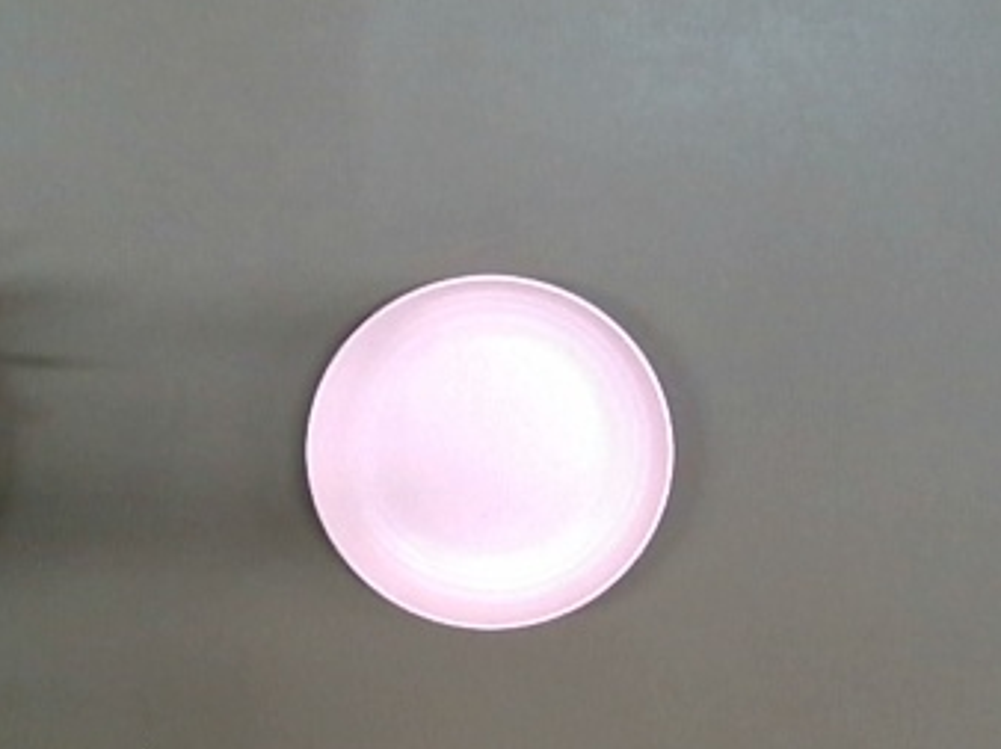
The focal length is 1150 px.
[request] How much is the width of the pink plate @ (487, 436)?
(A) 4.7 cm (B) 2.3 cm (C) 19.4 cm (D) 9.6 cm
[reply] (C) 19.4 cm
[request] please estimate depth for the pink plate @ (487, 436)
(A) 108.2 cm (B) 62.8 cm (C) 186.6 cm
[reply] (B) 62.8 cm
